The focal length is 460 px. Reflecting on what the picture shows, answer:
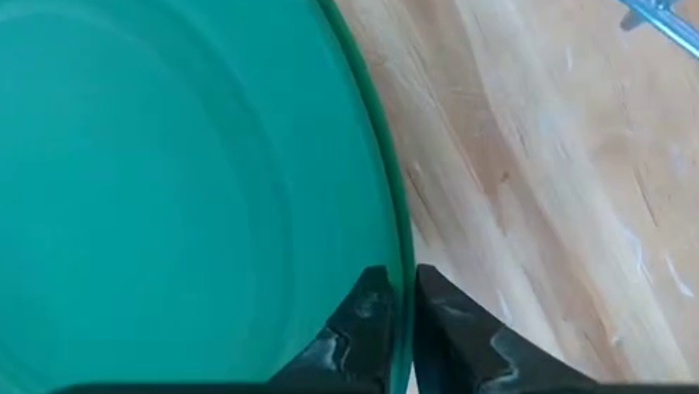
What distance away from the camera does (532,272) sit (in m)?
0.20

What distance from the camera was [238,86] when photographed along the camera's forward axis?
0.14 m

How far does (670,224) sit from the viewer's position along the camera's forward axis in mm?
181

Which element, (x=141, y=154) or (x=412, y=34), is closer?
(x=141, y=154)

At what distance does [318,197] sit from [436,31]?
10.7 centimetres

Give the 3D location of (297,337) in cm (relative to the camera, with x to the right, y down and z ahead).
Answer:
(-1.6, 4.4, 14.1)

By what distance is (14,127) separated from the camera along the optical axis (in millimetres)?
162

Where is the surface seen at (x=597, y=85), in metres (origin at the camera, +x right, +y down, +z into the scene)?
(0.100, -0.045, 0.182)

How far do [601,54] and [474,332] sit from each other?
0.16 meters

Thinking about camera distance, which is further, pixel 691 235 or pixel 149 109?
pixel 691 235

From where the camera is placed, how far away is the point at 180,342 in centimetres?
15.8

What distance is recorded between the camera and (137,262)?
0.518 feet

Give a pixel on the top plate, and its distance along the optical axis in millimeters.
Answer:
(135, 168), 151 millimeters

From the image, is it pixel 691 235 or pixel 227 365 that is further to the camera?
pixel 691 235

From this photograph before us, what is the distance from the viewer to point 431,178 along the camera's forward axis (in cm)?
20.5

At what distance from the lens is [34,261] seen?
0.17m

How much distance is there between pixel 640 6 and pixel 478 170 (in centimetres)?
8.7

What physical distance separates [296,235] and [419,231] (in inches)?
3.45
